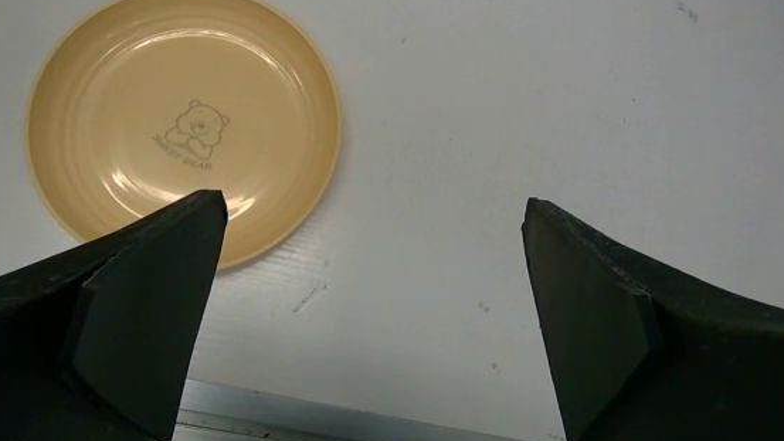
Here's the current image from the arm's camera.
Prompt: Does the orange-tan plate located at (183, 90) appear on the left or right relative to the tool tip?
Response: Left

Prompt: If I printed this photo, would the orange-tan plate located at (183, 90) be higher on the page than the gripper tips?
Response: Yes

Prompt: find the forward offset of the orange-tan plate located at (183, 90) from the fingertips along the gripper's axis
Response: About 0.192 metres

